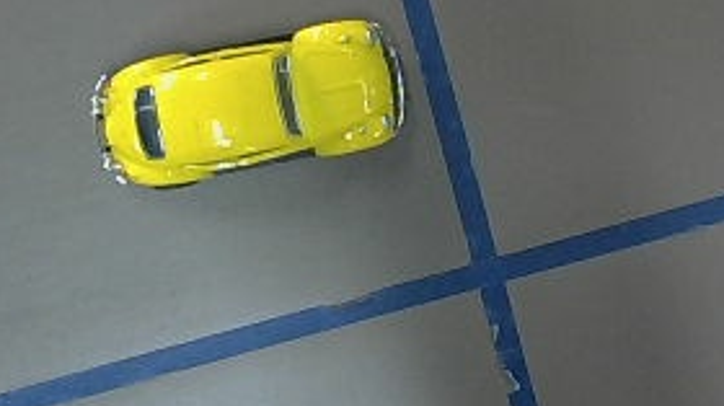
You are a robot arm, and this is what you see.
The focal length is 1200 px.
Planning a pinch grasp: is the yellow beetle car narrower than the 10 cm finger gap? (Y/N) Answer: Y
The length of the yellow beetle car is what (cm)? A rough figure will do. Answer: 11 cm
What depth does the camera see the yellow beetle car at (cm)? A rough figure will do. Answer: 42 cm
